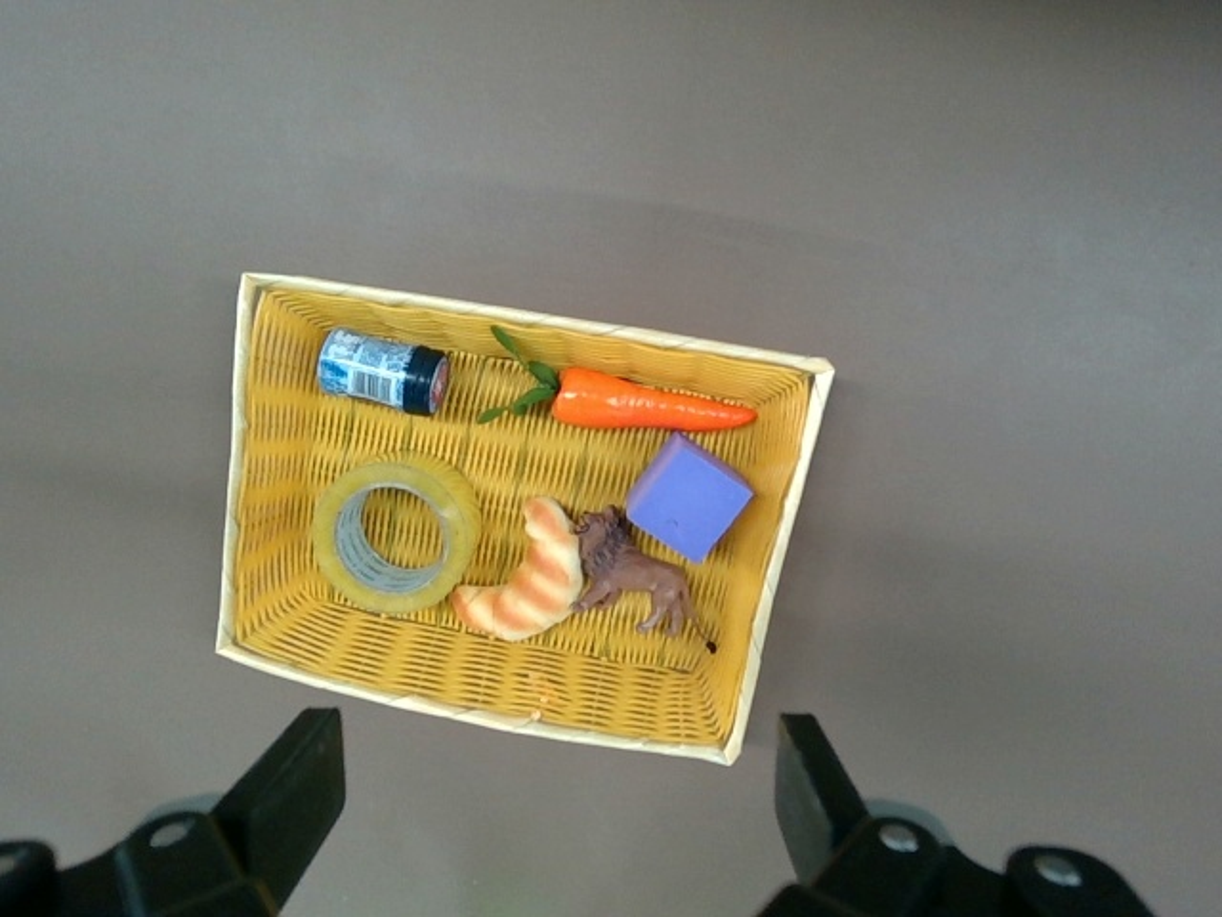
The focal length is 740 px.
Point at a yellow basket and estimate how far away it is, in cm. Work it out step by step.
Position in the image: (600, 682)
Endpoints: (230, 476), (782, 563)
Apparent size = sqrt((782 - 230)^2 + (563 - 476)^2) = 559 px
Real size ≈ 38.3 cm
Depth = focal length * real size / apparent size = 740 * 38.3 / 559 = 50.7 cm
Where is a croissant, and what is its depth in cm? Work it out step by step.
Position in the image: (520, 610)
Endpoints: (487, 632), (571, 528)
Apparent size = sqrt((571 - 487)^2 + (632 - 528)^2) = 134 px
Real size ≈ 10.1 cm
Depth = focal length * real size / apparent size = 740 * 10.1 / 134 = 55.8 cm
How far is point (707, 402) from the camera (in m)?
0.522
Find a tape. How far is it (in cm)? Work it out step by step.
Position in the image: (379, 587)
Endpoints: (316, 557), (480, 515)
Apparent size = sqrt((480 - 316)^2 + (557 - 515)^2) = 169 px
Real size ≈ 11.9 cm
Depth = focal length * real size / apparent size = 740 * 11.9 / 169 = 52.1 cm
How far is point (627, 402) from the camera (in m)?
0.512
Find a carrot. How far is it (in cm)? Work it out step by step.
Position in the image: (587, 396)
Endpoints: (538, 382), (753, 418)
Apparent size = sqrt((753 - 538)^2 + (418 - 382)^2) = 218 px
Real size ≈ 15.4 cm
Depth = focal length * real size / apparent size = 740 * 15.4 / 218 = 52.3 cm
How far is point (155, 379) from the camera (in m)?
0.561
